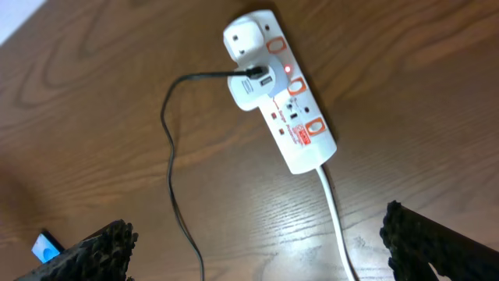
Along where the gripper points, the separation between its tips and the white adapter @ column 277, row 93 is 0.211 metres.
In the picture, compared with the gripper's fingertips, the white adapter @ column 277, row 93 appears higher.
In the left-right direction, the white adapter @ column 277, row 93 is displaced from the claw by 0.034 metres right.
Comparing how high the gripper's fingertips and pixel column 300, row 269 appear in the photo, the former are higher.
